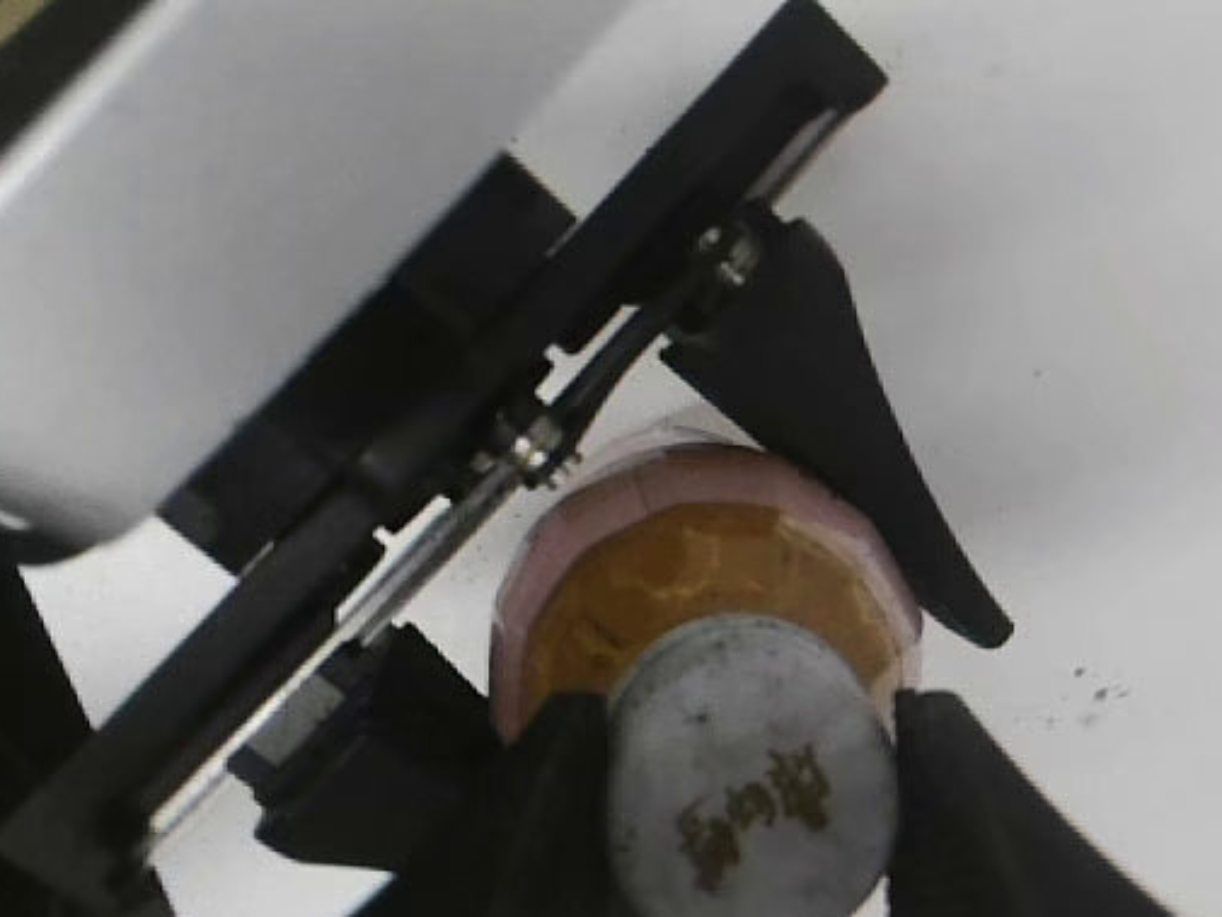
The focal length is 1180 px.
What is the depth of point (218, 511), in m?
0.141
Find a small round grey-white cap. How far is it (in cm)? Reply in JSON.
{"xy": [751, 756], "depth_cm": 10.8}
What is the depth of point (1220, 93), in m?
0.325
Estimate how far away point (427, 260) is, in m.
0.134
